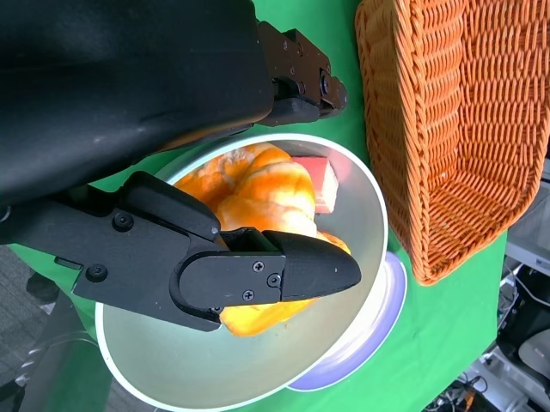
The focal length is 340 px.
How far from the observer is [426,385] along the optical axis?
0.667m

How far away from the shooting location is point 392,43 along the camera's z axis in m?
0.224

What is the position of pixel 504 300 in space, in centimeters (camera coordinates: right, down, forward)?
(112.2, 47.2, 167.5)

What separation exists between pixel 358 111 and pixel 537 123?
0.186m

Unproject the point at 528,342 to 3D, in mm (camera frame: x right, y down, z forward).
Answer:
(1195, 651, 1602)

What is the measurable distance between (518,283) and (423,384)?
3.864 ft

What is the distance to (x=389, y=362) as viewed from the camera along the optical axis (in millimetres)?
552

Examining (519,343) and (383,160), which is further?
(519,343)

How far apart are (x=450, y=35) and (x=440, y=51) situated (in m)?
0.018

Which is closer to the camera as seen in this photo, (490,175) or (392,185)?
(392,185)

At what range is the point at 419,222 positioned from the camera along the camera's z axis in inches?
11.17

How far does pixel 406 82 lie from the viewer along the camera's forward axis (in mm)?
221

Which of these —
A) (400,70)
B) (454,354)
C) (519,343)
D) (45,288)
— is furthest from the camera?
(519,343)

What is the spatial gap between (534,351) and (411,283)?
1585 millimetres

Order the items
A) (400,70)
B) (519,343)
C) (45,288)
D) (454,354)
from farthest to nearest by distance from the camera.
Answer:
1. (519,343)
2. (454,354)
3. (45,288)
4. (400,70)

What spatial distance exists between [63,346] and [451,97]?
1.836 ft

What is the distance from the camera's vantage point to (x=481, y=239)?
0.364 m

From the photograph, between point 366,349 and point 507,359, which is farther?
point 507,359

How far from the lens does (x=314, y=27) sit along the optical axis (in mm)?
270

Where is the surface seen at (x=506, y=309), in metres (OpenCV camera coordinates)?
(1.131, 0.514, 1.668)

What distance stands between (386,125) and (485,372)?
9.295ft

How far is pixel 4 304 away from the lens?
87.5 centimetres

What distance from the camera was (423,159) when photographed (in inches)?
9.90
